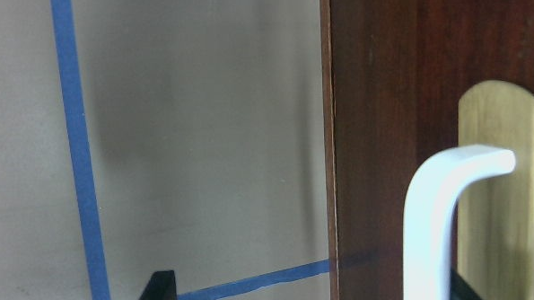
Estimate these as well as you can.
vertical TCP jog to the brass plate located at (503, 208) in wrist frame (m; positive means up): 0.033
the brass plate located at (503, 208) L-R distance from jaws (m; count right as positive): 0.066
